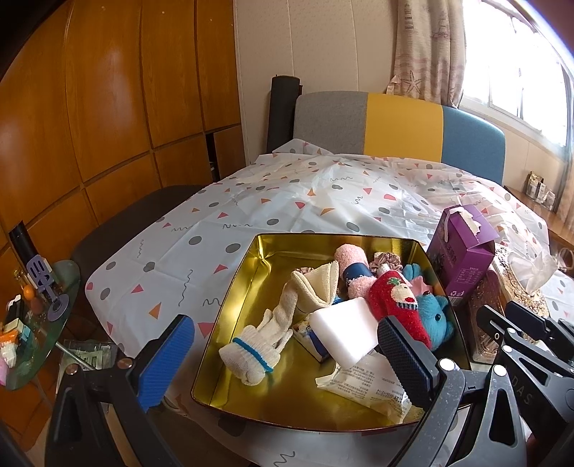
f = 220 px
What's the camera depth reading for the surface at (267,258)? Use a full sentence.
In camera coordinates, the surface at (267,258) has a depth of 38.6 cm.
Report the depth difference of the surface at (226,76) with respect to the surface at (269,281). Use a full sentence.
Compared with the surface at (269,281), the surface at (226,76) is farther from the lens by 72.5 cm.
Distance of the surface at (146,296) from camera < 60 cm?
Yes
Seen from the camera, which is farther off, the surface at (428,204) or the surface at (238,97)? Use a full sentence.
Looking at the surface at (428,204) and the surface at (238,97), the one further back is the surface at (238,97).
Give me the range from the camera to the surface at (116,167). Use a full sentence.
The surface at (116,167) appears at a camera distance of 67.7 cm.
